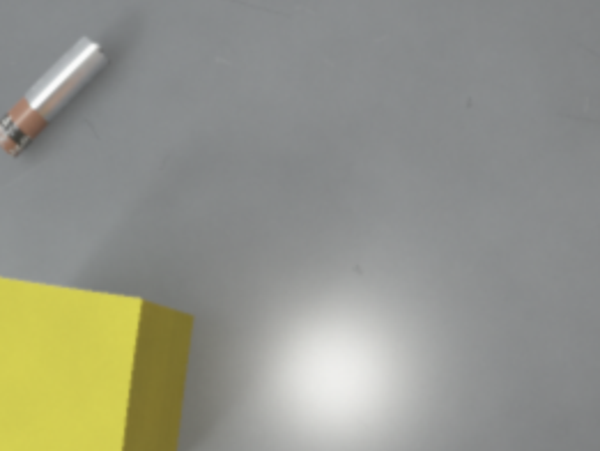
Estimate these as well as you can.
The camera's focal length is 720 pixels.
- estimated depth of the battery at pixel [49, 95]: 24.5 centimeters.
- the spot at [212, 371] depth value: 23.0 centimeters.
- point-to-point distance the block at pixel [74, 380]–the spot at [198, 196]: 8.3 centimeters.
- estimated depth of the block at pixel [74, 380]: 18.4 centimeters.
- sensor-to-spot at [198, 196] distance: 24.3 centimeters.
- camera-to-spot at [118, 35] distance: 26.1 centimeters.
